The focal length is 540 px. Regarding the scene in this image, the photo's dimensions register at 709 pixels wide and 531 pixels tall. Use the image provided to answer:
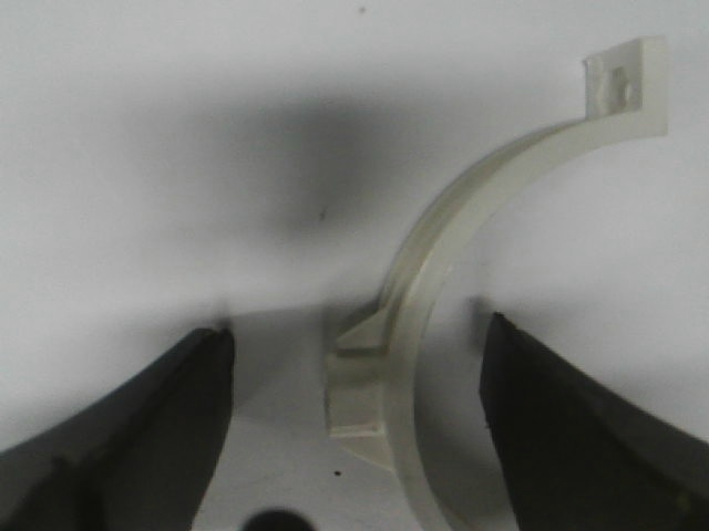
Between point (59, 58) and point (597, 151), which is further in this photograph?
point (597, 151)

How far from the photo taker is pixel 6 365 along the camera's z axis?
0.120m

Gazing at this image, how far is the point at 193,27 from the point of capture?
0.392 ft

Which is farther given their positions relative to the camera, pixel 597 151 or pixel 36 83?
pixel 597 151

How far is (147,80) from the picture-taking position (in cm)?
11.9

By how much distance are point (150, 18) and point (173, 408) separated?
82mm

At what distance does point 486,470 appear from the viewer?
5.40 inches

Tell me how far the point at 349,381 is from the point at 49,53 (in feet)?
0.310

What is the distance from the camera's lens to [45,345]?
12.1cm

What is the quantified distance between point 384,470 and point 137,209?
0.086 m

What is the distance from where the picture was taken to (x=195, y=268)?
0.124 meters

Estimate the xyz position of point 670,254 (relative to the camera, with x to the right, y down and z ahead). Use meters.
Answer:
(0.082, 0.004, 0.143)

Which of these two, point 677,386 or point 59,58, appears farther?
point 677,386

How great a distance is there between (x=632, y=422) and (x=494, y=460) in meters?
0.066

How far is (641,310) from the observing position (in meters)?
0.143

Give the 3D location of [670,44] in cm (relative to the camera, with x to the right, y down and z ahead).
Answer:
(7.9, -4.9, 13.6)

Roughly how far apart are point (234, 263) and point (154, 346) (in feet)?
0.085

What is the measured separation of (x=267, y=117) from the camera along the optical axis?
12.4 cm

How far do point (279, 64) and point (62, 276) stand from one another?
6.7 centimetres

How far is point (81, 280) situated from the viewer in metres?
0.121

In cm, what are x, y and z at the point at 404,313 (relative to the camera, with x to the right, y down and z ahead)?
(1.1, 1.5, 11.6)
